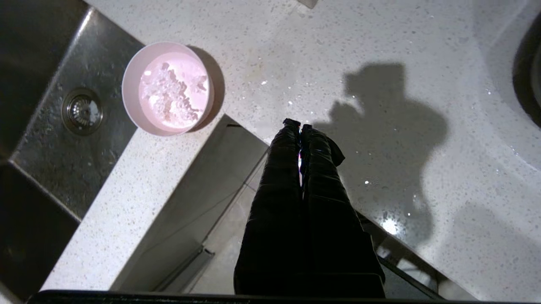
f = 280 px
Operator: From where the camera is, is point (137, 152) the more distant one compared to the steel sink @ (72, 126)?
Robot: No.
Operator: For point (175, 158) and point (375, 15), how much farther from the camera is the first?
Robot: 7.1 cm.
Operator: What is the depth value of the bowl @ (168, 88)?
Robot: 37.3 cm.
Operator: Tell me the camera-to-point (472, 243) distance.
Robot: 33.0 cm.
